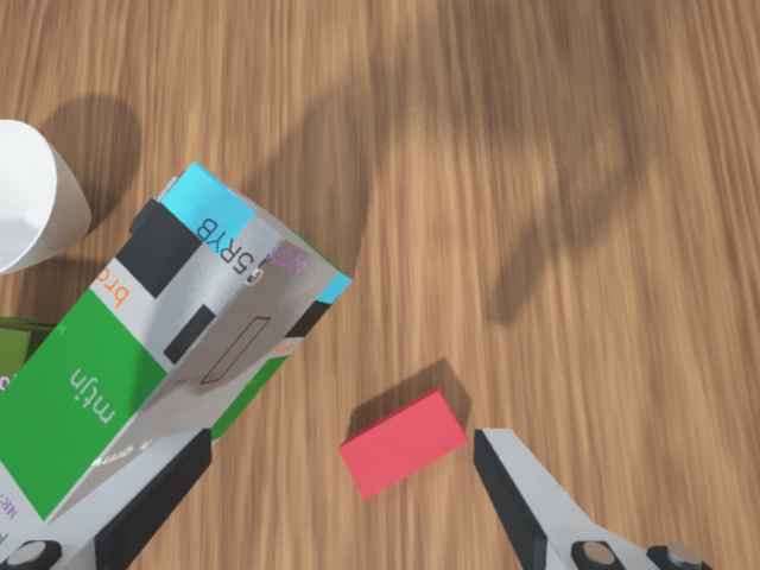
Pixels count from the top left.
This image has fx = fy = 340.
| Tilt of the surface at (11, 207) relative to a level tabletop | 53 degrees |
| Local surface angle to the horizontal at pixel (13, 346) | 0 degrees |
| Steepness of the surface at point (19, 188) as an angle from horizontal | 53 degrees |
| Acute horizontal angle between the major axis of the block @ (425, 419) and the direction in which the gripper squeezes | 31 degrees |
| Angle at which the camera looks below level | 78 degrees |
